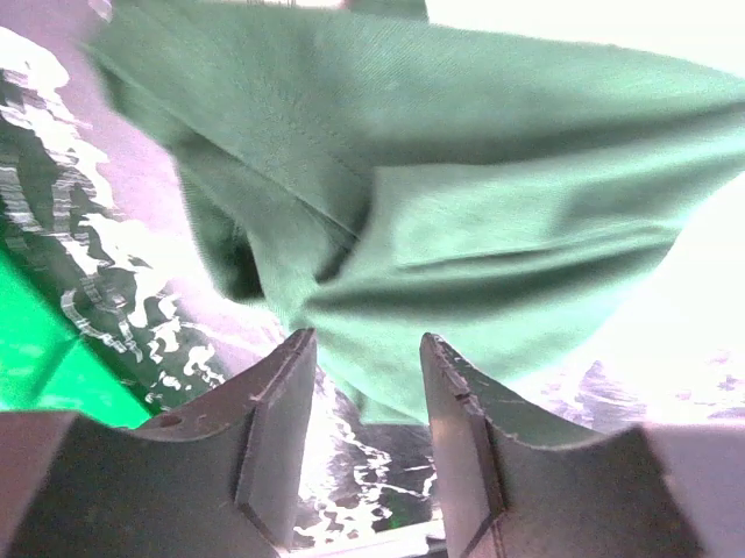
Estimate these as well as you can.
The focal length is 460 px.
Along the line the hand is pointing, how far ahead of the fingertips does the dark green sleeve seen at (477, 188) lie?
About 0.048 m.
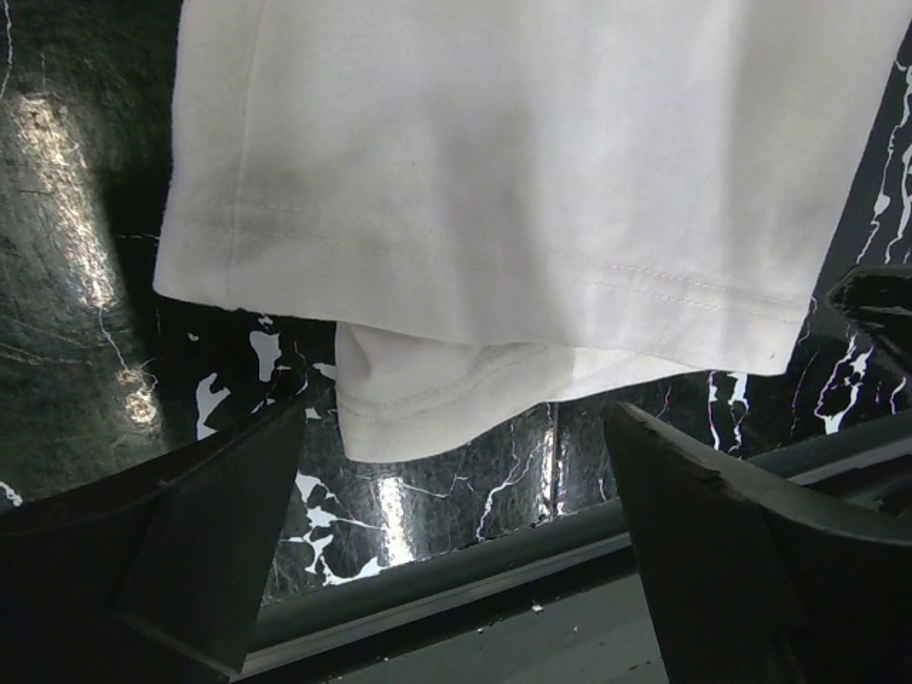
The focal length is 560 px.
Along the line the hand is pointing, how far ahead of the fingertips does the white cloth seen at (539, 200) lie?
About 0.032 m.
